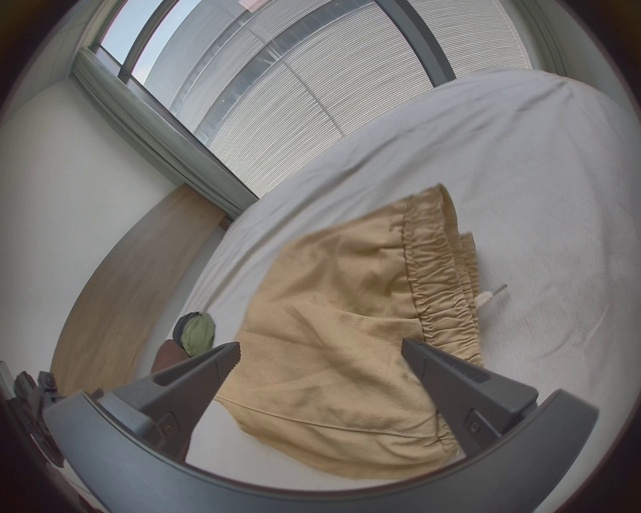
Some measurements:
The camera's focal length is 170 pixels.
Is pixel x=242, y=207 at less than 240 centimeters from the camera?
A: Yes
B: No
A: Yes
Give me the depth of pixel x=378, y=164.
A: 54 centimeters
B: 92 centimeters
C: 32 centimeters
C: 32 centimeters
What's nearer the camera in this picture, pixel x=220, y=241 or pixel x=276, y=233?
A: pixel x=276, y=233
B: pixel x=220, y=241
A: pixel x=276, y=233
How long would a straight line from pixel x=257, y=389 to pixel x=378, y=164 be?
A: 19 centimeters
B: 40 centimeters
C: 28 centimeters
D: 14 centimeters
B: 40 centimeters
